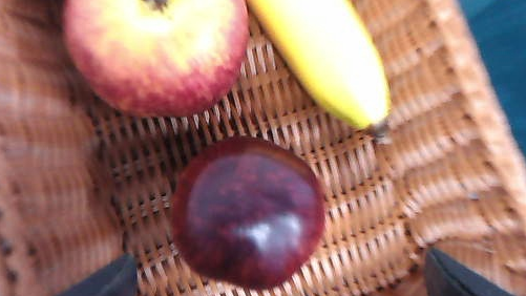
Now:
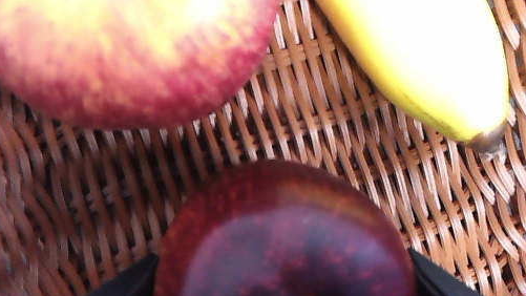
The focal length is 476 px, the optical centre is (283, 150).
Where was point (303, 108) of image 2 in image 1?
[268, 113]
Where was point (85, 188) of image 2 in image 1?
[124, 160]
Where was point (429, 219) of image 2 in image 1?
[352, 190]
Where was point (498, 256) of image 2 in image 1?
[400, 216]
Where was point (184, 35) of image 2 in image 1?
[192, 57]
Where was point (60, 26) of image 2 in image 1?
[130, 51]
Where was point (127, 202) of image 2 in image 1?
[151, 170]
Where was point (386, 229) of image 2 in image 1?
[303, 167]
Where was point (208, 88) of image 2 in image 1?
[204, 87]
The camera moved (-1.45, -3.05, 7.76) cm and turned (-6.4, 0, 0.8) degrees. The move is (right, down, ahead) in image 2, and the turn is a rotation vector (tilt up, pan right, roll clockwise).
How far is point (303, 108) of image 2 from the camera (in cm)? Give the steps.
In image 1: (268, 113)
Lens distortion: small
Corrected for the turn = (268, 113) rotated by (6.4, 0, -0.8) degrees = (267, 59)
Disparity in y = 59 - 108 = -49 px
Pixels from centre = 59 - 150 = -91 px
Depth = (focal length · move down - pixels from centre · move ahead) / disparity = (476 · (-3.05) - (-91) · 7.76) / (-49) = (-1451.8 - (-706.16)) / (-49) = -745.64 / (-49) = 15.2 cm
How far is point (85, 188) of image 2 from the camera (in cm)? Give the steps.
In image 1: (124, 160)
Lens distortion: small
Corrected for the turn = (124, 160) rotated by (6.4, 0, -0.8) degrees = (123, 109)
Disparity in y = 109 - 188 = -79 px
Pixels from centre = 109 - 150 = -41 px
Depth = (focal length · move down - pixels from centre · move ahead) / disparity = (476 · (-3.05) - (-41) · 7.76) / (-79) = (-1451.8 - (-318.16)) / (-79) = -1133.64 / (-79) = 14.3 cm
